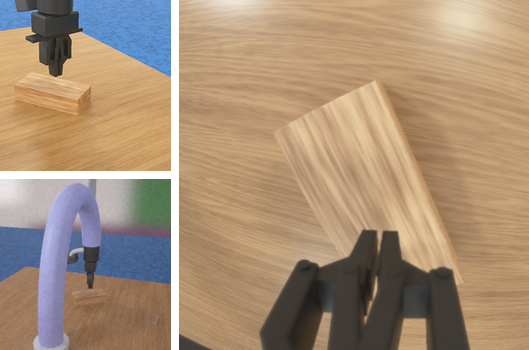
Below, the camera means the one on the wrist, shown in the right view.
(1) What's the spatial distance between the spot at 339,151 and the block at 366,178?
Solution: About 1.7 cm.
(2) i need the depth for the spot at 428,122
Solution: Its depth is about 13.3 cm.
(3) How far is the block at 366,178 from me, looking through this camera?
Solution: That's 11.8 cm.
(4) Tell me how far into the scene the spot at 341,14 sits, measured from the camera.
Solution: Roughly 12.3 cm from the viewpoint.
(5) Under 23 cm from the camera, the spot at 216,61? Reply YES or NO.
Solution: YES
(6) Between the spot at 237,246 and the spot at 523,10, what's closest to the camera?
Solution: It looks like the spot at 523,10 is nearer.
